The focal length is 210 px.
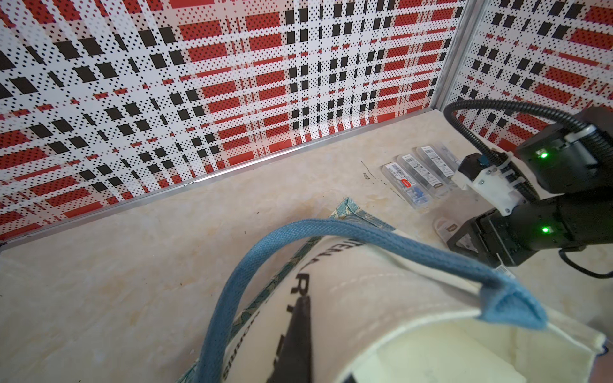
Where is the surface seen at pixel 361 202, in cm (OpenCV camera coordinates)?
(11.5, 2.6, 47.1)

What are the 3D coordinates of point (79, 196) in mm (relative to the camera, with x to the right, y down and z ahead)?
(-513, 15, 481)

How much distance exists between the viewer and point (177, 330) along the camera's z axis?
1.064 ft

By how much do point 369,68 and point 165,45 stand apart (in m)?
0.474

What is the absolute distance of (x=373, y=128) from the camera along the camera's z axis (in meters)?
0.664

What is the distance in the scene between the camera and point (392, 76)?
0.637 meters

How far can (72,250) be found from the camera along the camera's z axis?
0.421m

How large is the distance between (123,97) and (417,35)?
703 millimetres

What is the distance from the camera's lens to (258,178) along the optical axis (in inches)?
21.03

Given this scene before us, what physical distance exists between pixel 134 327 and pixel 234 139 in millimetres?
401

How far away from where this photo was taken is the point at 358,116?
2.231 feet

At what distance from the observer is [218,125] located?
20.52 inches

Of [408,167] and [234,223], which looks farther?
[408,167]

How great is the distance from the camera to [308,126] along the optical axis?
0.631 meters

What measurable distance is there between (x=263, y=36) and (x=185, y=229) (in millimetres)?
404

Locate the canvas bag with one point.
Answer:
(382,299)

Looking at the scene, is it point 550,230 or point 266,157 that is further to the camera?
point 266,157

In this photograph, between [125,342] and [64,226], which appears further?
[64,226]
